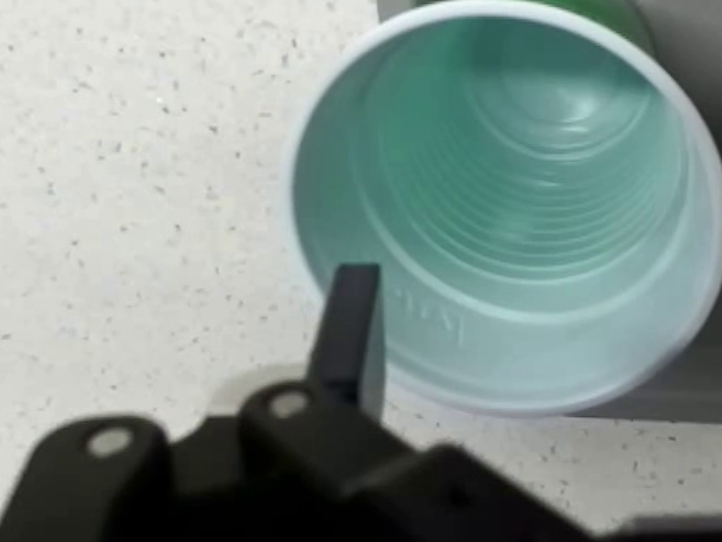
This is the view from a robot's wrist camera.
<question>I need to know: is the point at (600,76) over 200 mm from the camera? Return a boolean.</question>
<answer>True</answer>
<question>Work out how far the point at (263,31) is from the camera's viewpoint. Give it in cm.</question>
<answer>32.2 cm</answer>
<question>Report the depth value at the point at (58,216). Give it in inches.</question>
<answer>14.7 in</answer>
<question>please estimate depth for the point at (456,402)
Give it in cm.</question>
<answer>21.2 cm</answer>
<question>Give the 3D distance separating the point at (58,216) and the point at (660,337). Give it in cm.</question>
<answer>24.0 cm</answer>
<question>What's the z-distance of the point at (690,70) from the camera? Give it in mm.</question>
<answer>290 mm</answer>
